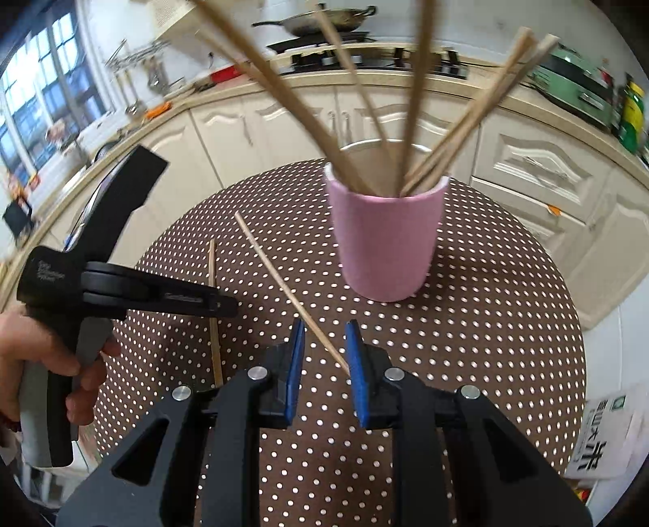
The upright pink cylindrical cup @ (385,239) appears at a camera distance of 0.148 m.
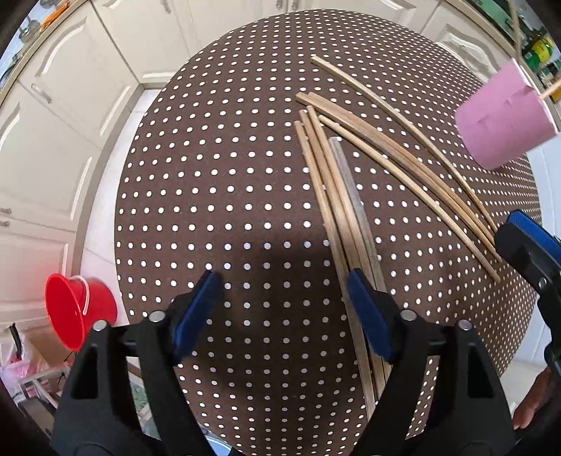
Point (465,252) appears at a camera distance of 0.129 m.
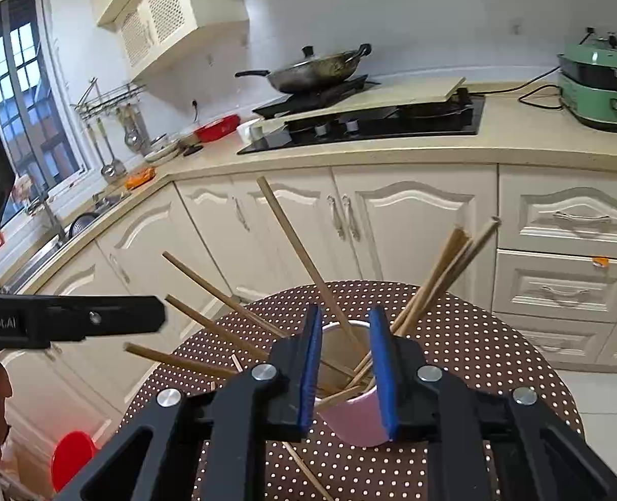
The cup @ (355,422) appears at a camera distance of 0.213 m.
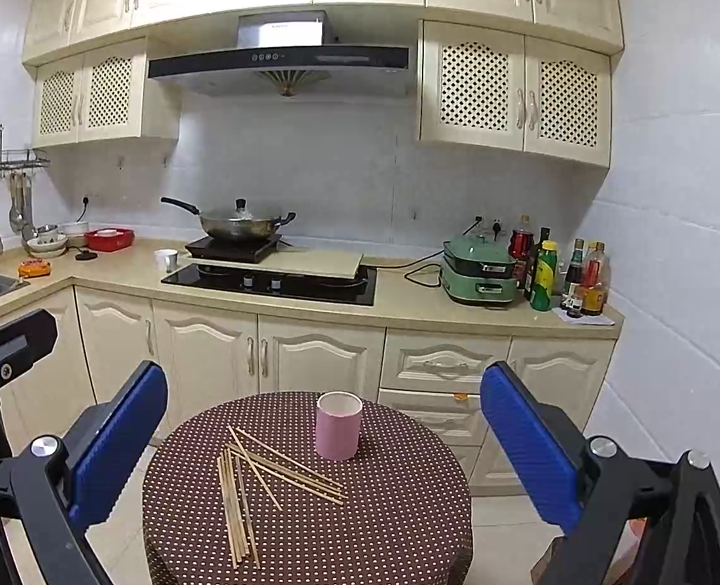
The pink cup @ (338,424) appears at a camera distance of 0.639 m.
